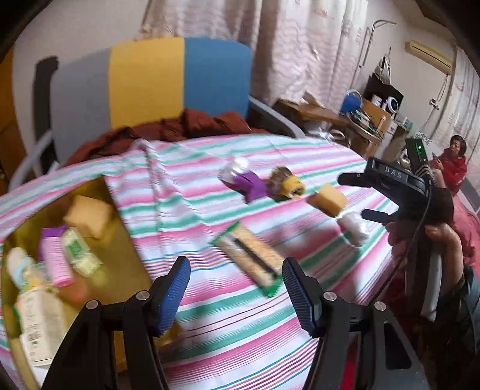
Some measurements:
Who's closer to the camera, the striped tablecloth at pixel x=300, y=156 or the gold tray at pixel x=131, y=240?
gold tray
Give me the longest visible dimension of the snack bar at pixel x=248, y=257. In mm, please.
106
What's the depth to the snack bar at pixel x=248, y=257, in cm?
23.4
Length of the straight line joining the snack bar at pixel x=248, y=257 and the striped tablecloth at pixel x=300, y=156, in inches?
15.1
